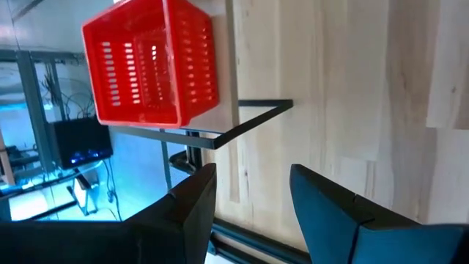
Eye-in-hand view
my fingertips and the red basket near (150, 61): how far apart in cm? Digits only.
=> 24.6
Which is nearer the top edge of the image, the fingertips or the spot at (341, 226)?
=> the fingertips
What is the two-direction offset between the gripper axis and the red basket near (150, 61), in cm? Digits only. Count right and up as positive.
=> [-11.8, 3.9]
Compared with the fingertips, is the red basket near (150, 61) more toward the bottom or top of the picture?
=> top
